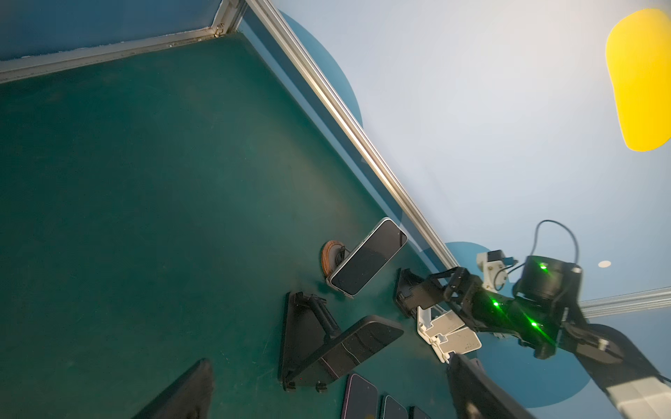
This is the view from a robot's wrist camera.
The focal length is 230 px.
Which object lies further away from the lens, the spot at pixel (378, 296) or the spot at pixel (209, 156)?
The spot at pixel (378, 296) is deeper.

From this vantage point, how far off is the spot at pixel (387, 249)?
40.0 centimeters from the camera.

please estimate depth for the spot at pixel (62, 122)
It's 23.1 centimeters away.

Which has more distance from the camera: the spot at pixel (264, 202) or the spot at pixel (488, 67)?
The spot at pixel (488, 67), it's more distant.

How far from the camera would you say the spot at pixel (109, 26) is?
Approximately 30.9 centimeters.

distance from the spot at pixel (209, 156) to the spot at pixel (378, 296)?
I'd say 39.5 centimeters.

